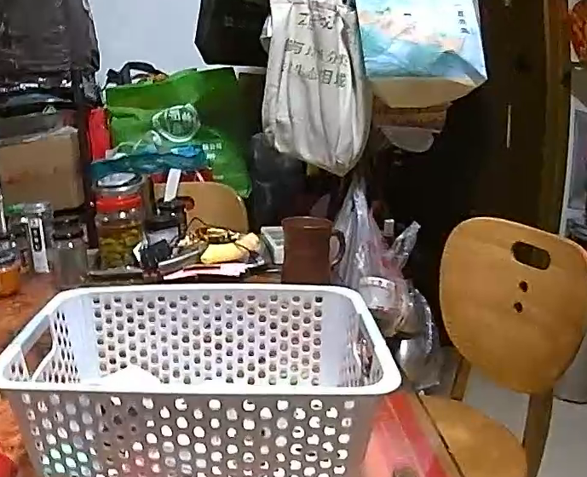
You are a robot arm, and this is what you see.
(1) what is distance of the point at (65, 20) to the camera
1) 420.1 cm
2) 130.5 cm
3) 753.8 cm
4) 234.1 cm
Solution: 2) 130.5 cm
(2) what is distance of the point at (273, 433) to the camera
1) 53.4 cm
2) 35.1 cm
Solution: 2) 35.1 cm
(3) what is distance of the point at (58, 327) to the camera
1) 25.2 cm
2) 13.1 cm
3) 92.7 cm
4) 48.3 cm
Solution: 4) 48.3 cm
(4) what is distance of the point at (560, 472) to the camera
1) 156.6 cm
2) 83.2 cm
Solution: 1) 156.6 cm
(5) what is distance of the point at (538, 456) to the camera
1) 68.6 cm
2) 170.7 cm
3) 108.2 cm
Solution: 3) 108.2 cm
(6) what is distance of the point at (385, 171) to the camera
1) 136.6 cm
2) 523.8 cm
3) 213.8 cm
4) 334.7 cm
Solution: 1) 136.6 cm
